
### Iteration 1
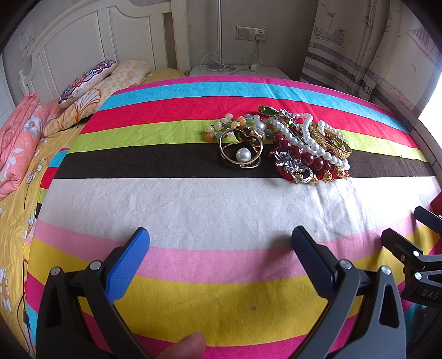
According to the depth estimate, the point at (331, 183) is 5.4 inches from the camera.

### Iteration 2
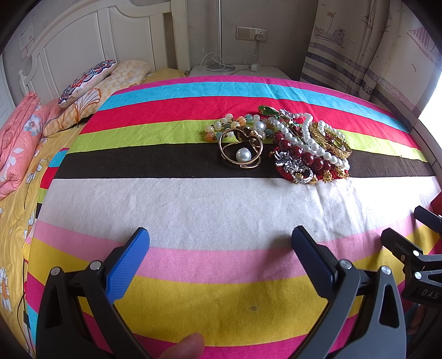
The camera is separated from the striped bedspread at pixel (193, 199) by 5.1 inches.
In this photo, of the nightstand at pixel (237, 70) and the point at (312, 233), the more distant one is the nightstand at pixel (237, 70).
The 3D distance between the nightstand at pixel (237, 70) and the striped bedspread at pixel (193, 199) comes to 30.9 inches.
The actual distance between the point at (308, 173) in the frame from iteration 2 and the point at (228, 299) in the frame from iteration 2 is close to 4.5 inches.
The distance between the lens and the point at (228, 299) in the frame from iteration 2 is 3.4 inches.
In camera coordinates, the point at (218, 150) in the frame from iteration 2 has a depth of 6.3 inches.
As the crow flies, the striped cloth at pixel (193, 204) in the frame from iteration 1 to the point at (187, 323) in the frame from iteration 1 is 3.4 inches.
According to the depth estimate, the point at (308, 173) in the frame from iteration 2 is 5.2 inches from the camera.
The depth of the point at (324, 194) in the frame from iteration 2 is 5.1 inches.
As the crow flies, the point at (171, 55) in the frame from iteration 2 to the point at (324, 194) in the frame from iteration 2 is 38.2 inches.
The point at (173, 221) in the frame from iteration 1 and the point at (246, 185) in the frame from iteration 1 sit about 2.5 inches from each other.
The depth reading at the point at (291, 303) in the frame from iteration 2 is 3.2 inches.
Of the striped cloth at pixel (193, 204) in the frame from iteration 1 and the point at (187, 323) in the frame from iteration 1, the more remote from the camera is the striped cloth at pixel (193, 204) in the frame from iteration 1.
